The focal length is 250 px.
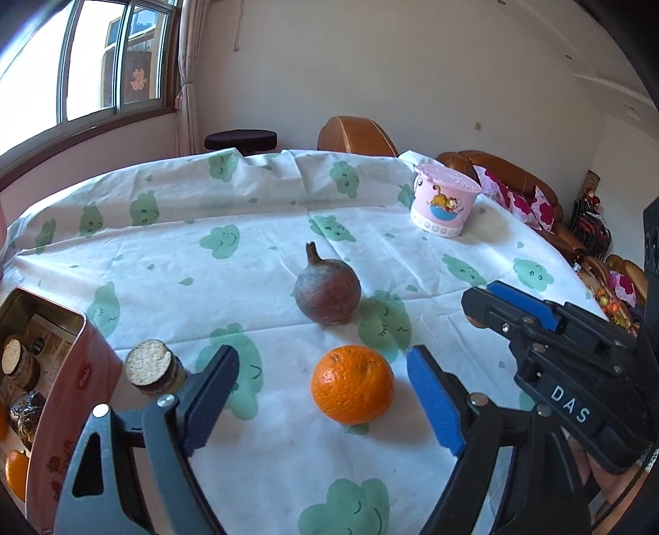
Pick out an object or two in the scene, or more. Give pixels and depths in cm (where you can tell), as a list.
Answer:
- counter (288, 246): 25.5 cm
- tin (61, 395)
- orange (352, 384): 11.7 cm

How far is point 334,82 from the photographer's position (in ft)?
5.71

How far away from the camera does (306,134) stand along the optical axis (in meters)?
2.06

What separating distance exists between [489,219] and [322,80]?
2.21m

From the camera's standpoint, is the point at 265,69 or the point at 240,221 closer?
the point at 240,221

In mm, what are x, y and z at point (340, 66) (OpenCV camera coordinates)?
(166, -1923, 1637)

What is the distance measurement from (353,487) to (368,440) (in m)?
0.03

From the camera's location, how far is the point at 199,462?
98 mm

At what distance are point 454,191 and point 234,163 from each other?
0.30 meters

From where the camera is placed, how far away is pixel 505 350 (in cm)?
18.2

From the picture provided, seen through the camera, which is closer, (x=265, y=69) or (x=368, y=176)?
(x=368, y=176)

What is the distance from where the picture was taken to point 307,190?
32.7 cm

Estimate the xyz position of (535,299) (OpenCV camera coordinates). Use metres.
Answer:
(0.136, 0.011, 0.118)

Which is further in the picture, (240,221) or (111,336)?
(240,221)

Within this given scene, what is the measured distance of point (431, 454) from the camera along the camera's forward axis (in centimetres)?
11.4

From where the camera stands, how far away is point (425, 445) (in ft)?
0.39

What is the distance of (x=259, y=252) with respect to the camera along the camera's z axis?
0.794 ft

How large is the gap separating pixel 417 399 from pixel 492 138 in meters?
3.09
